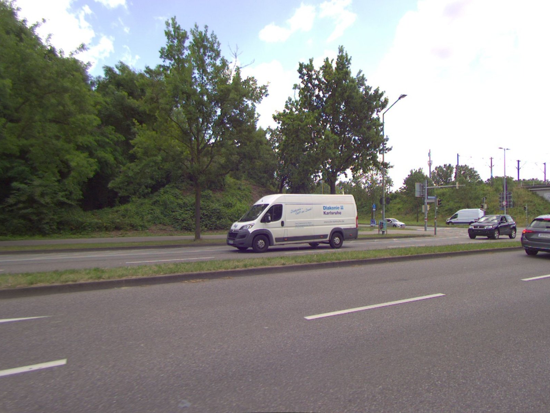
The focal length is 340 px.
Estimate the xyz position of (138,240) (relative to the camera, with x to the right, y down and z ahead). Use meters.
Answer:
(-6.86, 1.66, 17.23)

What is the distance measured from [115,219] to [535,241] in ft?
76.1

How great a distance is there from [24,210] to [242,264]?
63.6 feet

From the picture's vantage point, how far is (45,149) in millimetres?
18432

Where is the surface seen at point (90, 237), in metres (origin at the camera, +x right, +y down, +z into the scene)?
(-10.00, 1.64, 18.63)

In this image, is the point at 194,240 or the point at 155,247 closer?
the point at 155,247

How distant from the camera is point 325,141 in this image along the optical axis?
66.8 ft

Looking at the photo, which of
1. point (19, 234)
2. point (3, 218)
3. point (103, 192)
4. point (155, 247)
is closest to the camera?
point (155, 247)

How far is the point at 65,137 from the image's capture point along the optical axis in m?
19.0

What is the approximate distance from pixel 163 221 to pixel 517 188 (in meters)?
65.6

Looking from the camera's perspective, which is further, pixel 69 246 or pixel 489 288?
pixel 69 246

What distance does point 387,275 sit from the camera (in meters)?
7.42

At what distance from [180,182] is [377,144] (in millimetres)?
16845

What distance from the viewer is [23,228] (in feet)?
67.0

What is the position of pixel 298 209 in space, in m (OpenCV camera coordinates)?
(1.06, 0.10, 15.10)

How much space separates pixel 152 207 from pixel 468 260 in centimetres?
2226

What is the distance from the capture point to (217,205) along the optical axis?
2793 centimetres

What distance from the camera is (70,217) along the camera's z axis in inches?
854

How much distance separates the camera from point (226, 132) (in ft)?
60.5

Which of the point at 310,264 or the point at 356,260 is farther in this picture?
the point at 356,260

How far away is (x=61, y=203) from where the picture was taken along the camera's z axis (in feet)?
79.0

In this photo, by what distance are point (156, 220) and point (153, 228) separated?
1.42m

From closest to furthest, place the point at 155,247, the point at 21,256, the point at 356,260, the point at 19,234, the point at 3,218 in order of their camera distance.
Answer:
the point at 356,260 < the point at 21,256 < the point at 155,247 < the point at 19,234 < the point at 3,218
